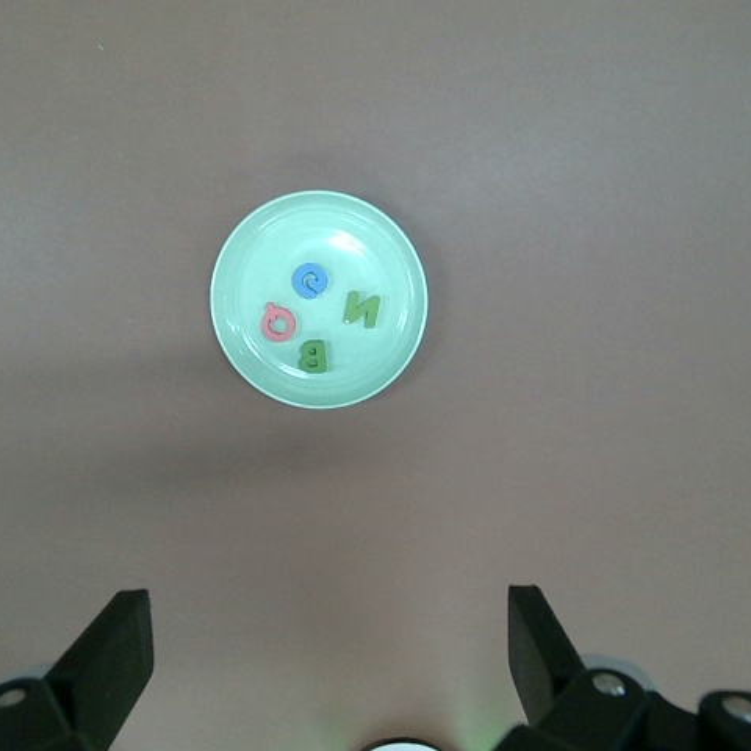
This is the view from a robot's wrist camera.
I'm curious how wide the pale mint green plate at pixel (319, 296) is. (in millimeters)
196
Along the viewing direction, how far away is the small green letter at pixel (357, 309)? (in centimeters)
57.1
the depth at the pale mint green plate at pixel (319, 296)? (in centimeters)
57.2
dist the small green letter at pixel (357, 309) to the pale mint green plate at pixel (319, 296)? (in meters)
0.037
